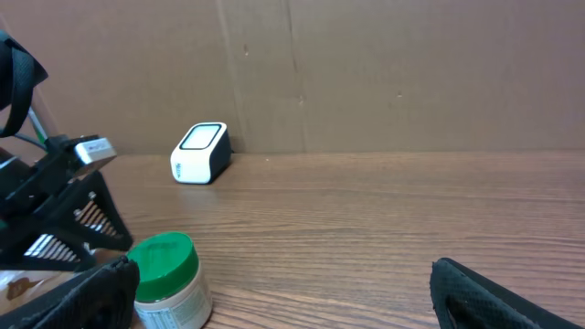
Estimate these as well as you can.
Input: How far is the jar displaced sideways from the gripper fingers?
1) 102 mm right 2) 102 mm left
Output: 2) 102 mm left
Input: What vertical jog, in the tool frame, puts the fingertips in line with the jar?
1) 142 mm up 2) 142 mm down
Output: 2) 142 mm down
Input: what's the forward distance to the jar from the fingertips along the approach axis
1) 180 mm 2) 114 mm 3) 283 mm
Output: 2) 114 mm
